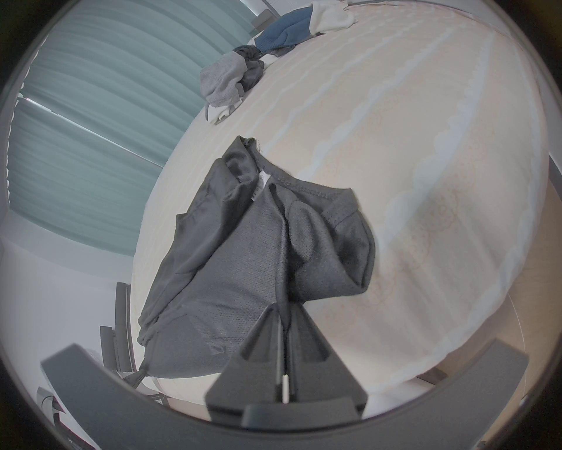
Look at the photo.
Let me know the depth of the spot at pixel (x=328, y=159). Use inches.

The spot at pixel (x=328, y=159) is at a depth of 4.5 in.

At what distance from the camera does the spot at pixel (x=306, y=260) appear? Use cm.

Along the camera's viewing axis, the spot at pixel (x=306, y=260) is 9.0 cm out.

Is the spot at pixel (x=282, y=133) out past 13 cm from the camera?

yes

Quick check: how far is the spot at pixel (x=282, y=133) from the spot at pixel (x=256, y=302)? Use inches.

Between the spot at pixel (x=282, y=133) and the spot at pixel (x=256, y=302), the distance is 6.9 in.

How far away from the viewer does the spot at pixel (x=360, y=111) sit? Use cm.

The estimated depth of the spot at pixel (x=360, y=111) from the camera is 10.6 cm.

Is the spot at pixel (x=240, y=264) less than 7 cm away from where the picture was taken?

no

